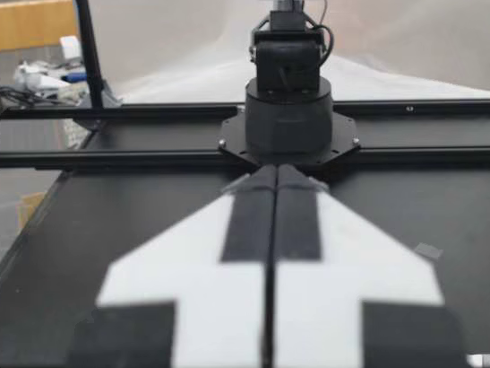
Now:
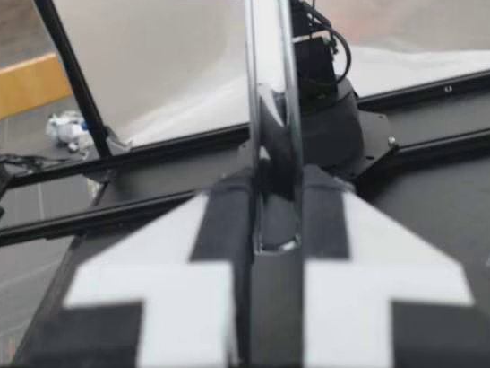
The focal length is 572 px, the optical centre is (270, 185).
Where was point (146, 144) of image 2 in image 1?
[136, 104]
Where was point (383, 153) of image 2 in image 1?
[347, 149]
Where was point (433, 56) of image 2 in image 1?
[402, 78]
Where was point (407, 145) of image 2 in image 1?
[367, 147]
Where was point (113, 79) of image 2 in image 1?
[117, 39]
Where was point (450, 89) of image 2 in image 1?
[411, 109]
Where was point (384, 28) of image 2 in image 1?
[365, 45]
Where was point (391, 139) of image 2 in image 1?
[356, 140]
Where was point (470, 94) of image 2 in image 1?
[428, 117]
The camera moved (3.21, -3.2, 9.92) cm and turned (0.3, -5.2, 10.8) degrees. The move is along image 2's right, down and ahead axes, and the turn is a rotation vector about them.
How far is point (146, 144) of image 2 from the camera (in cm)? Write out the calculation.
In image 1: (136, 104)
Lens distortion: small
With the camera's turn undone = (136, 104) rotated by (-0.3, 5.2, -10.8) degrees = (177, 130)
Shift in x = 177 - 146 = 31 px
Pixels from centre = 177 - 270 = -93 px
Depth = (focal length · move right - pixels from centre · move ahead) / shift = (572 · 3.21 - (-93) · 9.92) / 31 = (1836.12 - (-922.56)) / 31 = 2758.68 / 31 = 89.0 cm
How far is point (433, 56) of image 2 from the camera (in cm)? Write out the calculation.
In image 1: (402, 78)
Lens distortion: small
With the camera's turn undone = (402, 78) rotated by (-0.3, 5.2, -10.8) degrees = (435, 50)
Shift in y = 50 - 56 = -6 px, too small to triangulate
Depth by eye ≈ 96.6 cm
